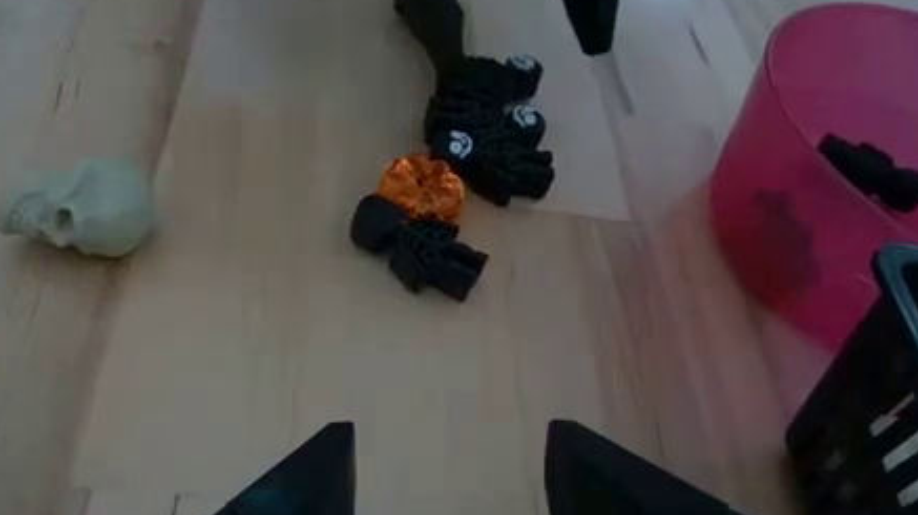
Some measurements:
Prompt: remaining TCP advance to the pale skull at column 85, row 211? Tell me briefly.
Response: Still 5.3 cm.

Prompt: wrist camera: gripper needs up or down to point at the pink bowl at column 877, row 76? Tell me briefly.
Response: In the picture, up.

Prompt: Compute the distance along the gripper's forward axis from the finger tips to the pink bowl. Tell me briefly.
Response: Around 13.5 cm forward.

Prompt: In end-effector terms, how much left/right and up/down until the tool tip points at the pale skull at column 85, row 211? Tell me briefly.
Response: 7.6 cm left and 2.8 cm up in the tool frame.

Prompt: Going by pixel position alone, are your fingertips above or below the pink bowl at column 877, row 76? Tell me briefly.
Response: In the picture, the fingertips are below the pink bowl at column 877, row 76.

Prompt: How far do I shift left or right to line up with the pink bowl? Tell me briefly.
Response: Just about 14.7 cm right.

